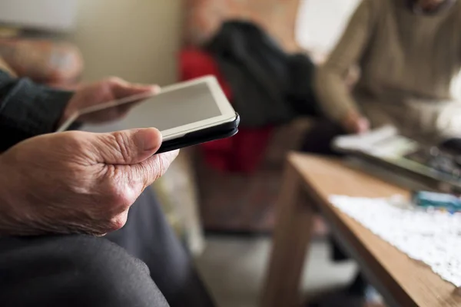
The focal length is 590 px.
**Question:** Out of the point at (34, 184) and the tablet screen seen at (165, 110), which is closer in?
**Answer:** the point at (34, 184)

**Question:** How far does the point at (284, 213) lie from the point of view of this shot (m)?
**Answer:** ~0.863 m

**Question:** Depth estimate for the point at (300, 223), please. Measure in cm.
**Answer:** ~86.2 cm

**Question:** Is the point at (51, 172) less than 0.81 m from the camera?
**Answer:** yes

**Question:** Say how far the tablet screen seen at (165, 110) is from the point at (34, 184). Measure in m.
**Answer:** ~0.164 m

